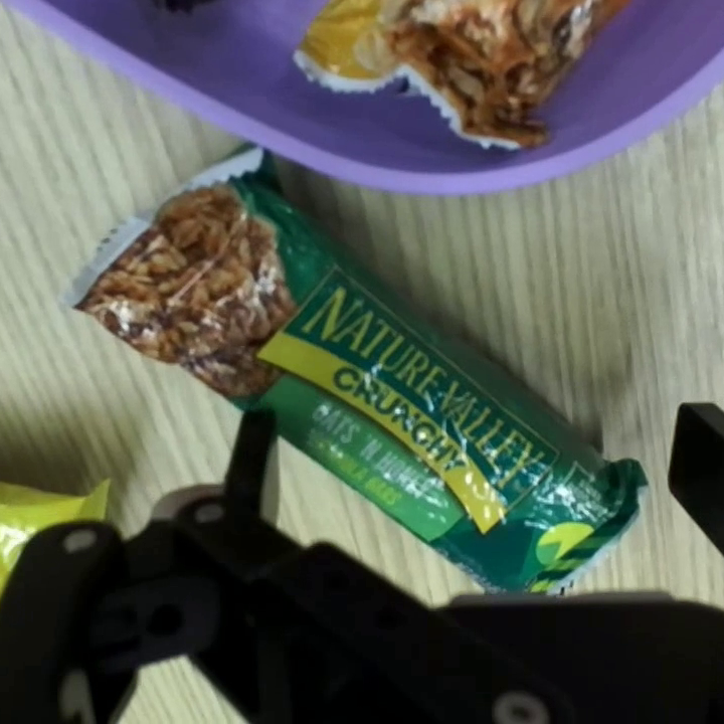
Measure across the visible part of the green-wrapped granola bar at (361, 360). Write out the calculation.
True size ~ 12.6 cm
Endpoints: (146, 215), (619, 534)
Size in the image = sqrt((619 - 146)**2 + (534 - 215)**2) = 571 px
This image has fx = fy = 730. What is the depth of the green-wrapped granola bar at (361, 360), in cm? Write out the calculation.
Depth = focal length * true size / size in the image = 730 * 12.6 / 571 = 16.1 cm
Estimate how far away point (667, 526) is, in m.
0.192
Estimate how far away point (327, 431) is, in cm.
15.6
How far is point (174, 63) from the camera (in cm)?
12.7
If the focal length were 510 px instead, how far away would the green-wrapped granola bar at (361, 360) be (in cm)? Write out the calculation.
Depth = focal length * true size / size in the image = 510 * 12.6 / 571 = 11.3 cm
